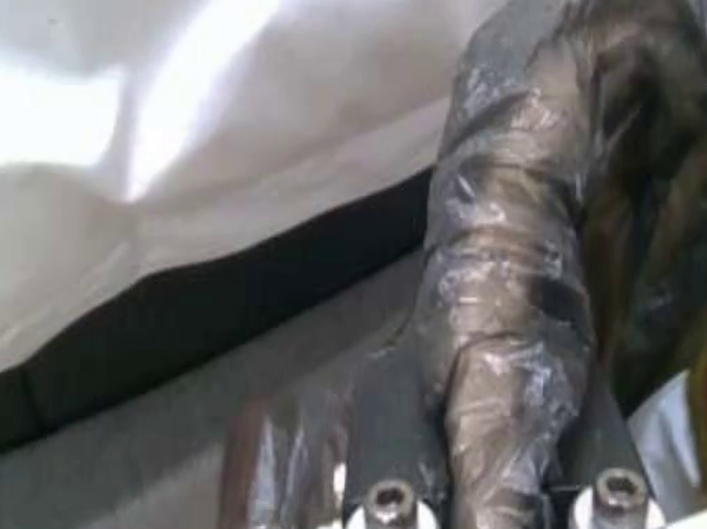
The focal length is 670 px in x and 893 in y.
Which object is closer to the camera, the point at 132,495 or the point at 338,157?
the point at 338,157

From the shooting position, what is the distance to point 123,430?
1.421 feet

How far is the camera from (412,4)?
0.27 metres

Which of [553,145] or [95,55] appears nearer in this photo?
[553,145]

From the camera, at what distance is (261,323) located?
0.46 meters

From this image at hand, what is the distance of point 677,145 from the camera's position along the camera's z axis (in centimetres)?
15.6

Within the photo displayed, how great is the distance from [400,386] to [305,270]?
333 mm

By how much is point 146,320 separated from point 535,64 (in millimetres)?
313

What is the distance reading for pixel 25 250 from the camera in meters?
0.23

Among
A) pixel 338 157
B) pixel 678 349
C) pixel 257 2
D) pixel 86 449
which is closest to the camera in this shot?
pixel 678 349

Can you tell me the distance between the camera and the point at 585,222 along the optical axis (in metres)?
0.14

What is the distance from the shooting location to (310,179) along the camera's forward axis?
0.949ft

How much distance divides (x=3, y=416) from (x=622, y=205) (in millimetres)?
363

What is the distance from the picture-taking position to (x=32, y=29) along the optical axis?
0.20 m

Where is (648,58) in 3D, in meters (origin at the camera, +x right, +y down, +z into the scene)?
(0.065, -0.034, 0.146)

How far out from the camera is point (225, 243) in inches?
11.50

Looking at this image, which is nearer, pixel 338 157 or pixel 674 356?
pixel 674 356

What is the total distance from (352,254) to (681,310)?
293mm

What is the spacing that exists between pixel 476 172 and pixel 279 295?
12.80 inches

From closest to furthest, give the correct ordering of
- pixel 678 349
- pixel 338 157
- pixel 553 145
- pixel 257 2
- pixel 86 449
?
pixel 553 145 → pixel 678 349 → pixel 257 2 → pixel 338 157 → pixel 86 449

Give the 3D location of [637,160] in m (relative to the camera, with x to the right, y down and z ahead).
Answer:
(0.066, -0.018, 0.155)

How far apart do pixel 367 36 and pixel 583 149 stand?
137 millimetres

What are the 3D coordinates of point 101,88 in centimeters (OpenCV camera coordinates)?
(-7.7, -4.0, 22.0)
